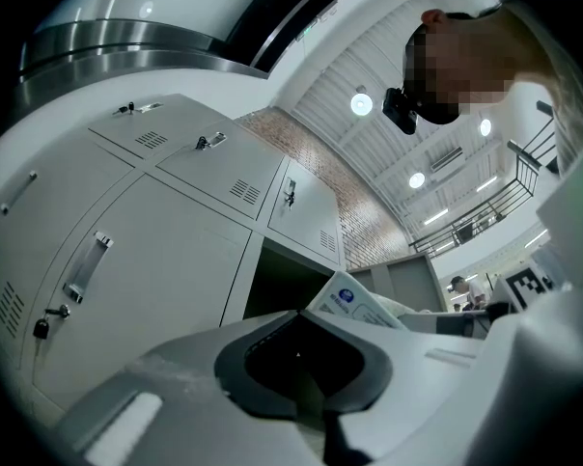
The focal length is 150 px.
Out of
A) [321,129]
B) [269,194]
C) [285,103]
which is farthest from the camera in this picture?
[321,129]

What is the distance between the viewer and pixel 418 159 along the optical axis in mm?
3263

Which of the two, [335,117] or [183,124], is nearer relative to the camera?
[183,124]

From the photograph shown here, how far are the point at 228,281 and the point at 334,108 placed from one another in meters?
4.464

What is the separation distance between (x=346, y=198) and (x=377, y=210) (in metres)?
1.522

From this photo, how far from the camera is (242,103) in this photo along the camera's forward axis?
1286mm

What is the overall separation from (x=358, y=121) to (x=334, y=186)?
2.811 m

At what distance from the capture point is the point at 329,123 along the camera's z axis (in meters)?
3.297

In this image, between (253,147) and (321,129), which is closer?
(253,147)

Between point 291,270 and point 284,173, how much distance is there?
0.343 meters

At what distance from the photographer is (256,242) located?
0.295m

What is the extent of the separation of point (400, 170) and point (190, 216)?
17.214 ft

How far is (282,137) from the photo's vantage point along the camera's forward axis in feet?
5.969

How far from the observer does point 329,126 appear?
131.77 inches

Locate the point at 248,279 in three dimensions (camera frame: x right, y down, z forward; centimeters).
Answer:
(-7.6, 8.2, 24.6)

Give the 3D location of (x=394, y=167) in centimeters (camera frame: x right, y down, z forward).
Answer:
(309.1, -198.4, 364.8)

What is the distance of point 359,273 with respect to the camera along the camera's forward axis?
372mm

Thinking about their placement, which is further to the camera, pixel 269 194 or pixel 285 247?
pixel 269 194

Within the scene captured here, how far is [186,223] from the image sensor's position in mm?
223

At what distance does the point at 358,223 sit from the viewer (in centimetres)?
183.8

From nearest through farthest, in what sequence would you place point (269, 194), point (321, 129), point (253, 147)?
point (269, 194) → point (253, 147) → point (321, 129)

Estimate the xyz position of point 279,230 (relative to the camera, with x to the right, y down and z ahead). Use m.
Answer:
(-0.029, -0.007, 0.353)

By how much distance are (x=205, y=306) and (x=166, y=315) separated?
5.6 centimetres
